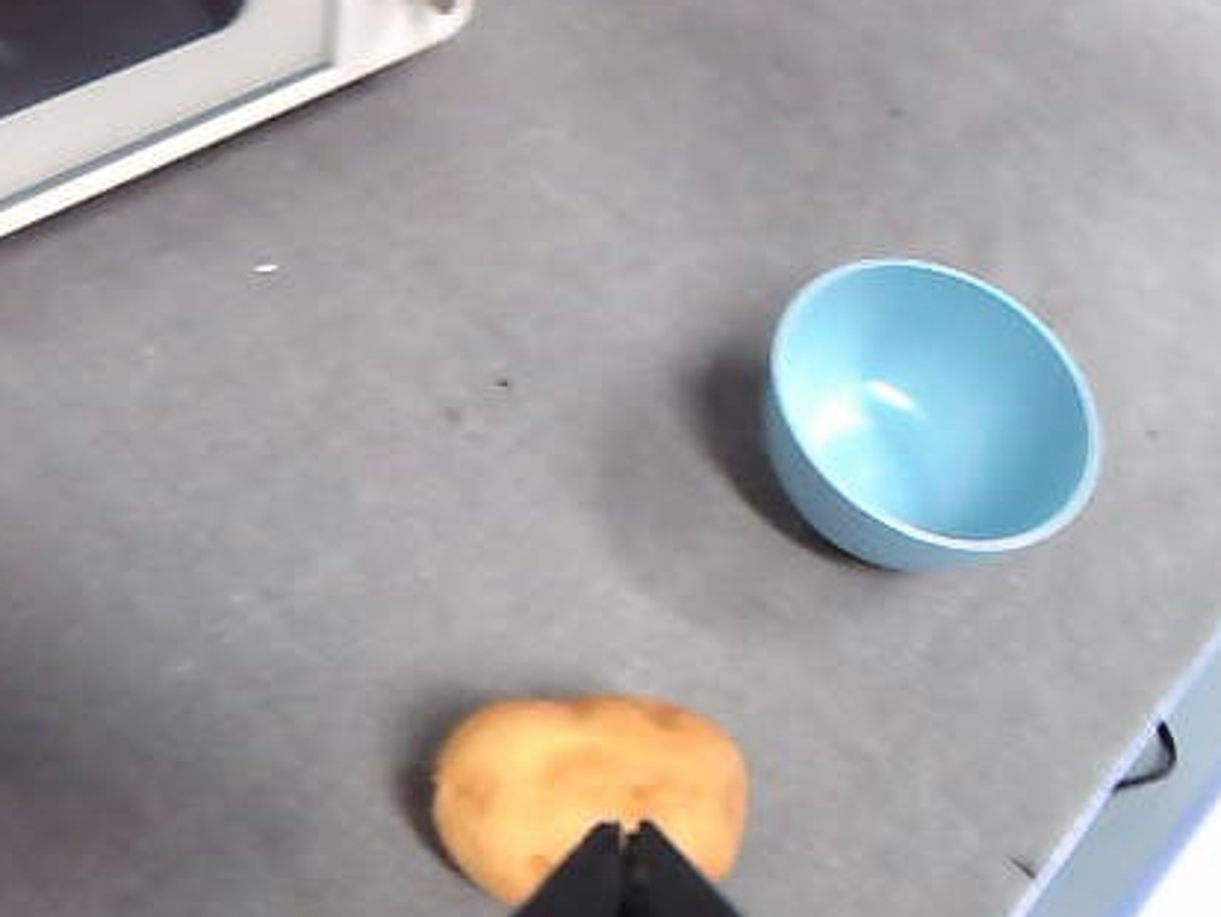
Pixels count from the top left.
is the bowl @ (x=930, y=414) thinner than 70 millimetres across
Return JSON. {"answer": false}
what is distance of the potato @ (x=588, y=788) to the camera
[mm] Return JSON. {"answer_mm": 374}
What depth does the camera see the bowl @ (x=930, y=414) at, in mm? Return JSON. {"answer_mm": 520}
